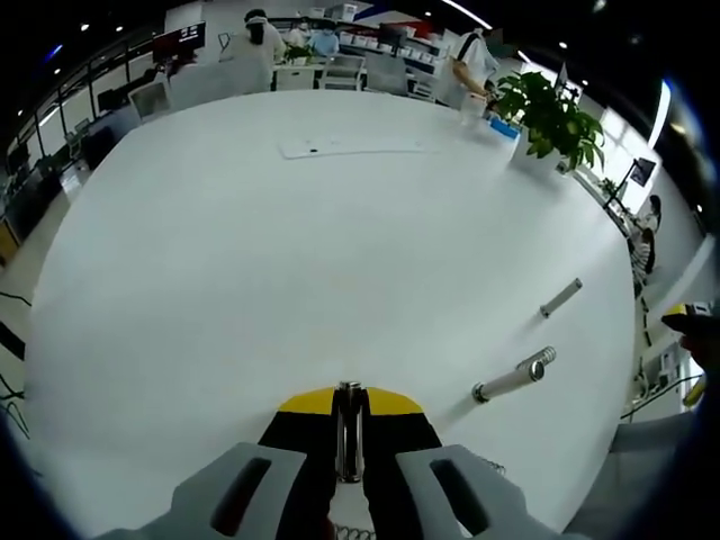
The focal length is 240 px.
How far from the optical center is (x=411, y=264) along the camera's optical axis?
205mm

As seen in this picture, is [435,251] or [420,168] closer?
[435,251]

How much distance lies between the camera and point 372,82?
147.5cm

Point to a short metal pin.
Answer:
(350, 432)

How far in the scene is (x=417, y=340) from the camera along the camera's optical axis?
0.16m

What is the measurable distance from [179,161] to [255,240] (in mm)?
259

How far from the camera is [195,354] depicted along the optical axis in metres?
0.13

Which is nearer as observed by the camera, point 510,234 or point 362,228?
point 362,228

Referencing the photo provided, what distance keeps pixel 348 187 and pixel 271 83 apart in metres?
2.62

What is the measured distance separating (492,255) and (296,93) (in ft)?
2.54

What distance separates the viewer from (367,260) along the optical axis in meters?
0.20

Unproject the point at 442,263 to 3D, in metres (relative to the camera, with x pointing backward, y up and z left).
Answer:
(-0.214, 0.016, -0.084)

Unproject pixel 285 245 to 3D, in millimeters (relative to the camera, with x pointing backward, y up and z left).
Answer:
(-196, 30, 58)

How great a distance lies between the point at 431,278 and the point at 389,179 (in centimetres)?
16.0

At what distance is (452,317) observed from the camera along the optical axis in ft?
0.59

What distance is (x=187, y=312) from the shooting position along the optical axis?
145 mm

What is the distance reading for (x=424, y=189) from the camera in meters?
0.29

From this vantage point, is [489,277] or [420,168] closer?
[489,277]
